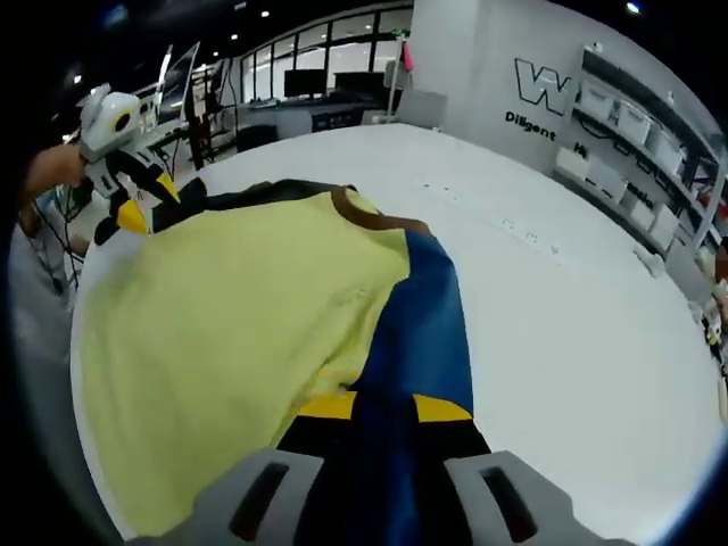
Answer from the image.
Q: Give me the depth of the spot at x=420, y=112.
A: 182.0 cm.
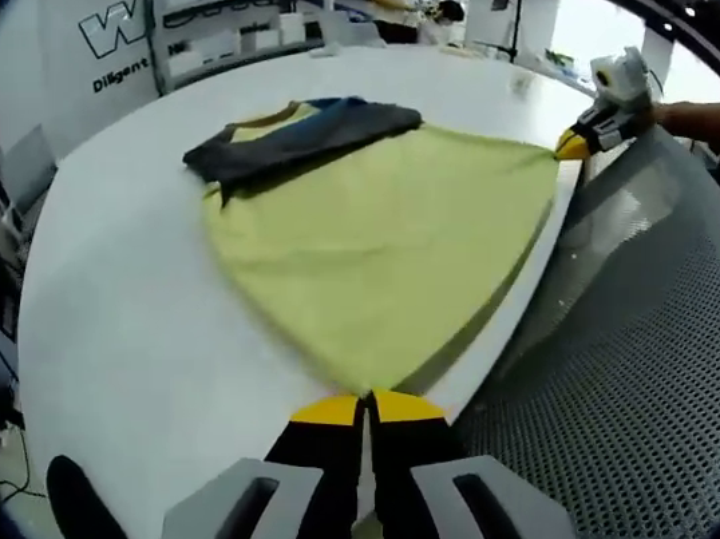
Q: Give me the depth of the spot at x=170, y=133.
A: 42.5 cm.
